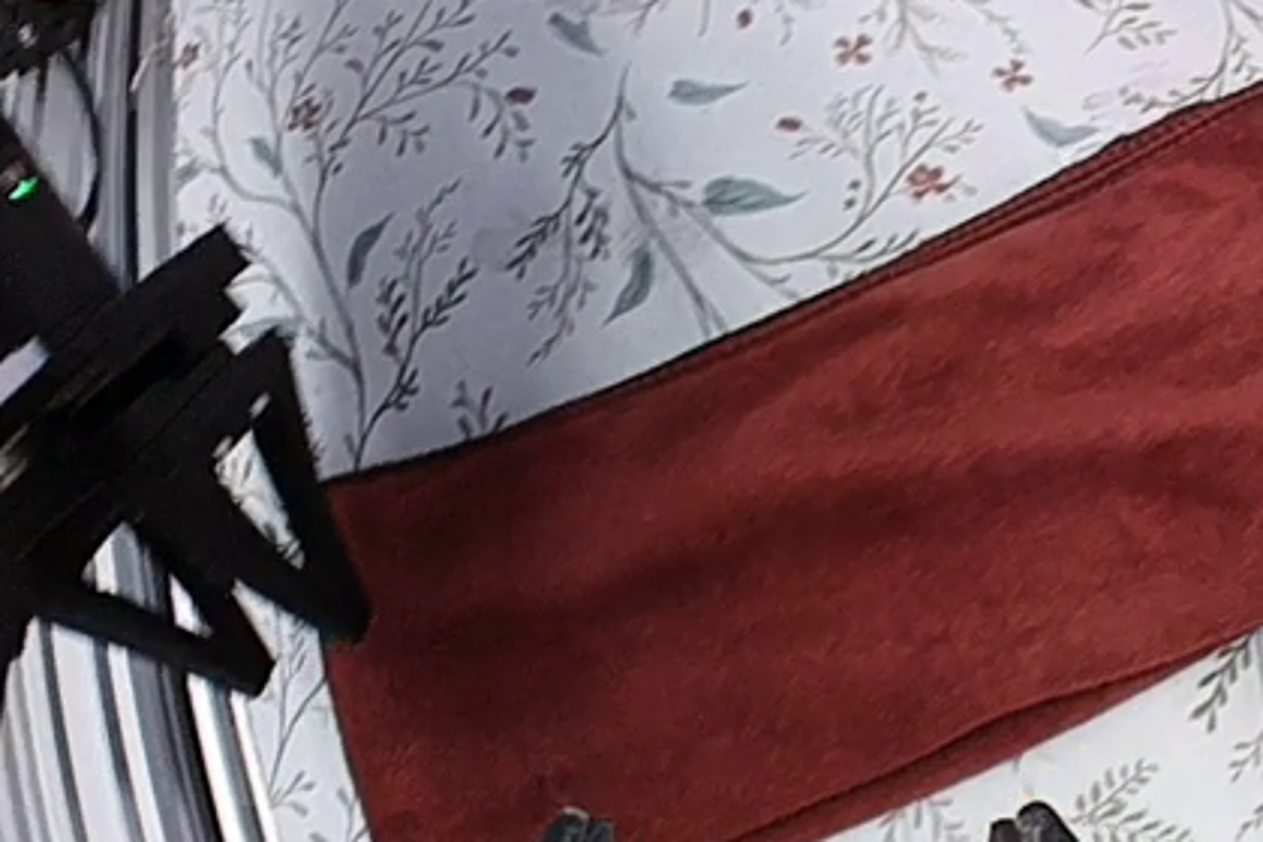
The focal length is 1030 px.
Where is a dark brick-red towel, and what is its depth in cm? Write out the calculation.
Pixel: (792, 578)
Opposite edges: (802, 308), (1000, 760)
Size in pixels = sqrt((1000 - 802)^2 + (760 - 308)^2) = 493 px
Actual size ≈ 14.0 cm
Distance from the camera = focal length * actual size / size in pixels = 1030 * 14.0 / 493 = 29.2 cm
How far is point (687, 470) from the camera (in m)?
0.286
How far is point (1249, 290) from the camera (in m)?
0.275
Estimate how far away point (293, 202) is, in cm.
35.3
